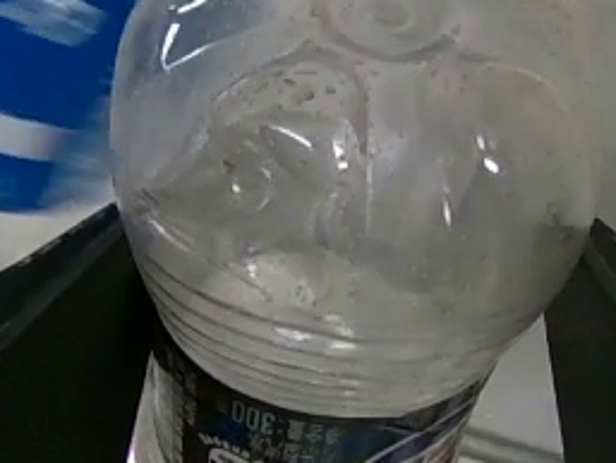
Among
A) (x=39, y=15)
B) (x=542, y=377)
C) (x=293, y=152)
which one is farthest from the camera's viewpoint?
(x=542, y=377)

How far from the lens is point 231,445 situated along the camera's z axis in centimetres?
12.6

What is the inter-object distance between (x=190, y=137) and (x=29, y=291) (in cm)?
2.5

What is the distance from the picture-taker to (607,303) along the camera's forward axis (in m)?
0.103

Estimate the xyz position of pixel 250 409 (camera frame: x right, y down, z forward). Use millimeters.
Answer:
(-7, 22, 120)

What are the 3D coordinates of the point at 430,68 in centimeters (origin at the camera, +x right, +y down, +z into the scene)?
(1.5, -2.0, 11.5)

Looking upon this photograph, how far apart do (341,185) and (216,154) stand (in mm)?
15

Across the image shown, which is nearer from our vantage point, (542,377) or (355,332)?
(355,332)

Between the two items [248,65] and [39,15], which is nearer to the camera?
[248,65]

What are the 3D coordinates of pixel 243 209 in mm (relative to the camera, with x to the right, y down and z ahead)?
(-7, -3, 113)

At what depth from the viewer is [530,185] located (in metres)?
0.116

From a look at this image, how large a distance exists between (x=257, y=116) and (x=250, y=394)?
0.111 feet

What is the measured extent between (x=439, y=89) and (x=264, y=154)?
0.075 ft

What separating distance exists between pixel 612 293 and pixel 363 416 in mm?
34

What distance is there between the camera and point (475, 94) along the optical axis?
115 millimetres

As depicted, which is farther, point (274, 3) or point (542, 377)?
point (542, 377)

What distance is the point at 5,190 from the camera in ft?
0.710

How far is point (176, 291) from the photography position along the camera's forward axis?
0.384 feet

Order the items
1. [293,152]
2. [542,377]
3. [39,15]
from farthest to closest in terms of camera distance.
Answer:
[542,377] > [39,15] > [293,152]

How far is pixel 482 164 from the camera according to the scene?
4.46 inches

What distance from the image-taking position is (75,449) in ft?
0.384

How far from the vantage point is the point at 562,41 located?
19.9 cm

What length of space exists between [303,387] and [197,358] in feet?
0.046
